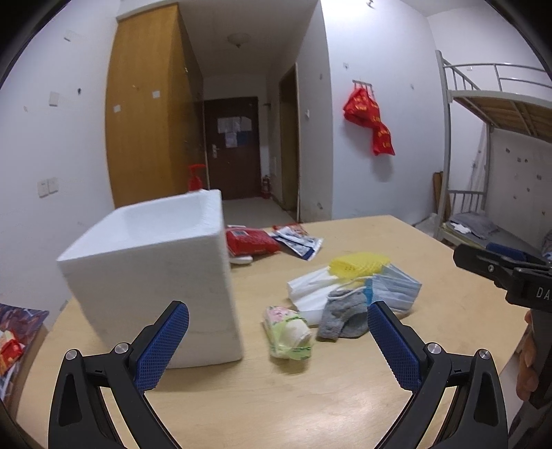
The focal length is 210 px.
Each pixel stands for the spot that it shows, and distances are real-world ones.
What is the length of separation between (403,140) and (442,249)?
67.29 inches

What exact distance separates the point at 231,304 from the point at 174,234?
0.08m

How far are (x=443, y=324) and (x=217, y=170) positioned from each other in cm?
409.2

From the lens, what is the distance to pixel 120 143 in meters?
1.20

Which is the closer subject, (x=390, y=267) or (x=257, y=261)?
(x=390, y=267)

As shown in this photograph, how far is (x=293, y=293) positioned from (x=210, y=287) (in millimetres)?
158

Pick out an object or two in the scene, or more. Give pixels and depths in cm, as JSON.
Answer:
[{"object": "green packet", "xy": [288, 333], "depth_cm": 21.9}]

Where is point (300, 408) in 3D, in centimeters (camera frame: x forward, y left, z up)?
(15.8, -2.3, -16.2)

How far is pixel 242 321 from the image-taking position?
0.28m

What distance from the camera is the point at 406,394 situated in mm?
148

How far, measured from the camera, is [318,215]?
2022mm

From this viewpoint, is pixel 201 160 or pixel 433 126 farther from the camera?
pixel 201 160

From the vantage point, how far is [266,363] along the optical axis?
0.21 m

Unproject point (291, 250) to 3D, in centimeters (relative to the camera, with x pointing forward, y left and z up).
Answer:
(46.2, -3.0, -2.2)

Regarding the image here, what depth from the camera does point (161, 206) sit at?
27.2cm

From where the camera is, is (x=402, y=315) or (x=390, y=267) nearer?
(x=402, y=315)

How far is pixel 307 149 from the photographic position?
6.661 feet

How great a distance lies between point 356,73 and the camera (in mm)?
1278
